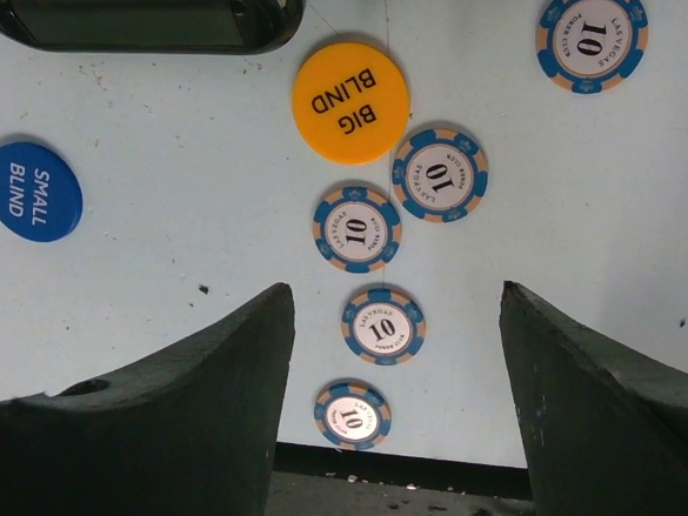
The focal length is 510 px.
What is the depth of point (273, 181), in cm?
22.4
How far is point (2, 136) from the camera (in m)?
0.23
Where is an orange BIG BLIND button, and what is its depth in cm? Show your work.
Pixel: (351, 87)
Opposite edges: (351, 42), (351, 163)
Size in pixels = 163 - 42 = 121 px
Physical size ~ 4.8 cm
Distance = focal length * physical size / size in pixels = 510 * 4.8 / 121 = 20.2 cm
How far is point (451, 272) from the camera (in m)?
0.23
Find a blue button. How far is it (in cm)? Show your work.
Pixel: (28, 180)
Opposite edges: (9, 143), (56, 239)
Size in pixels = sqrt((56 - 9)**2 + (239 - 143)**2) = 107 px
Physical size ~ 4.9 cm
Distance = focal length * physical size / size in pixels = 510 * 4.9 / 107 = 23.4 cm
